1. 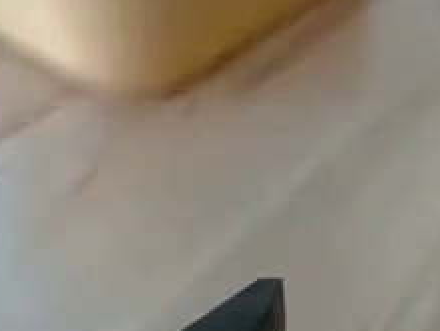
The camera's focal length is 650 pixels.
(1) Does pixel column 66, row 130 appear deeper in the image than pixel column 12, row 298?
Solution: yes
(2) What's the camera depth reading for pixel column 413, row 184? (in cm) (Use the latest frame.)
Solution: around 21.5 cm
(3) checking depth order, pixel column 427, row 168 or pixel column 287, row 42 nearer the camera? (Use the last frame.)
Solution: pixel column 427, row 168
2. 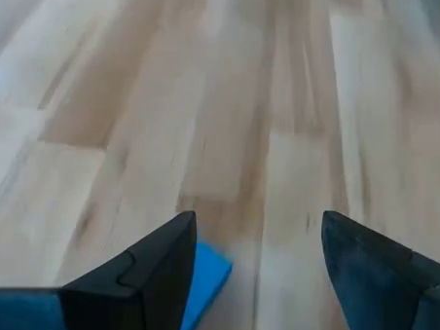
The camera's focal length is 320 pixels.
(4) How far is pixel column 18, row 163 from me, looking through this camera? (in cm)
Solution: around 16.6 cm
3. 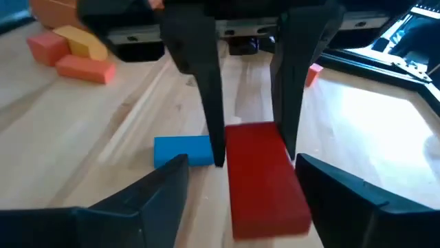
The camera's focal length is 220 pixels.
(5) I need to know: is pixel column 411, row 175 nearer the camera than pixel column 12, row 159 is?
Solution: no
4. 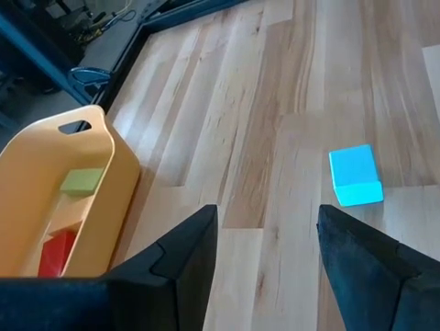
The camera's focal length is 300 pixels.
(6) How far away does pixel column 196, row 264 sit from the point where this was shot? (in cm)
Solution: around 7.5 cm
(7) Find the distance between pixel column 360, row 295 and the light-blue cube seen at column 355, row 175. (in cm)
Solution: around 13.0 cm
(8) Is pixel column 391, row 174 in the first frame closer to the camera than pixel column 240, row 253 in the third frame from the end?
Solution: no
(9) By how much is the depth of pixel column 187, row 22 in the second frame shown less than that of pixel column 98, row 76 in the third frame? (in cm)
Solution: 3.8 cm
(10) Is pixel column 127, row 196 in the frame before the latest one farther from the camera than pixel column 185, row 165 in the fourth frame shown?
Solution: no
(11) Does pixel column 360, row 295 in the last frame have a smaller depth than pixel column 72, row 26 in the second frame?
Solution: yes
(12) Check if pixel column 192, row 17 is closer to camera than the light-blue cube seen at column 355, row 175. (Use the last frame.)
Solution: no
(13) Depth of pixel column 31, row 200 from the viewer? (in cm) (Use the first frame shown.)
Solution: around 21.3 cm
